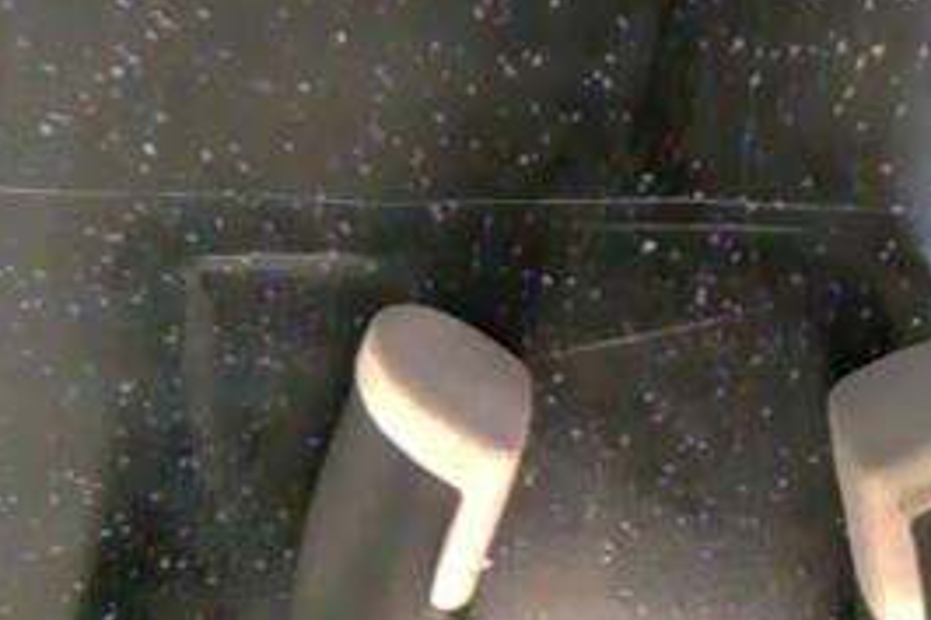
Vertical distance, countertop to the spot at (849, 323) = 0 mm
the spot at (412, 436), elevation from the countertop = 16 mm
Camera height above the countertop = 81 mm
